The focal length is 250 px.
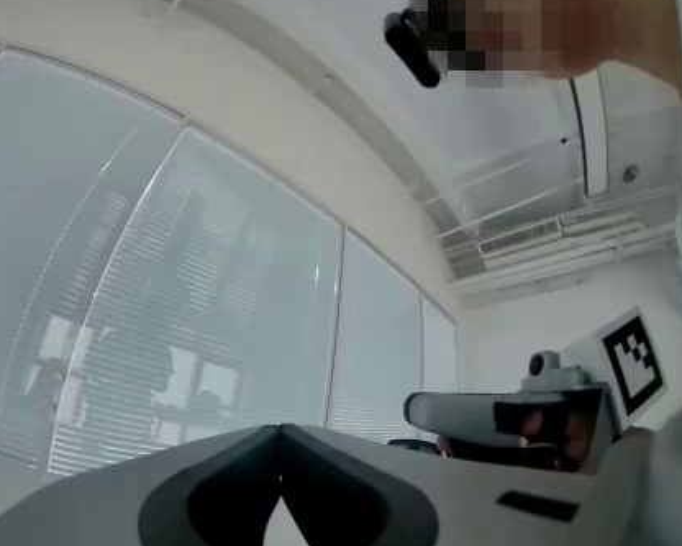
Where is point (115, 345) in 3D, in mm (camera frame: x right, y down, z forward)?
(-676, 200, 530)

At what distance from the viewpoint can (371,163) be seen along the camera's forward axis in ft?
7.595

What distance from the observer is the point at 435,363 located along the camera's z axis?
2.222 meters

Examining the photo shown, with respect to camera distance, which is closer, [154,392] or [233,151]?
[154,392]

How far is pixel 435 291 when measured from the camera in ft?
8.624

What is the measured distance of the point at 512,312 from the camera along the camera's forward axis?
2931 millimetres

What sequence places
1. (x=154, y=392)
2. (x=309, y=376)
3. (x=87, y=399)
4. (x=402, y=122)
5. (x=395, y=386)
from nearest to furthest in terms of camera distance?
(x=87, y=399) → (x=154, y=392) → (x=309, y=376) → (x=395, y=386) → (x=402, y=122)

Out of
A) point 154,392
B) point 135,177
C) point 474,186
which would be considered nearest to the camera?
point 154,392

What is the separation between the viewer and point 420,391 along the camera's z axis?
1.877m

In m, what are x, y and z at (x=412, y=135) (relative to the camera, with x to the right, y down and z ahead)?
(0.699, -1.294, 2.282)

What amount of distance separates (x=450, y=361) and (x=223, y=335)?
97.69 inches

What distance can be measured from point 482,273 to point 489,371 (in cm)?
117.7

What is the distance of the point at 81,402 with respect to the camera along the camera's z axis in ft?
1.292

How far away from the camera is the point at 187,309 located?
0.751 metres

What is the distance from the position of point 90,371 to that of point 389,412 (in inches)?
63.26

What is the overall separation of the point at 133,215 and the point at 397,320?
1.712 meters

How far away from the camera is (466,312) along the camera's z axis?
3243mm

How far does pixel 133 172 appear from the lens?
2.377 ft

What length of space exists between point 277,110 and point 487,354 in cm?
327.9

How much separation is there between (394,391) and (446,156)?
222.3 cm

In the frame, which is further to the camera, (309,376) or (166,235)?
(309,376)

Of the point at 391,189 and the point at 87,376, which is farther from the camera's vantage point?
the point at 391,189

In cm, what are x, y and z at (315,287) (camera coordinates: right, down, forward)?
(-12.9, 7.4, 127.4)
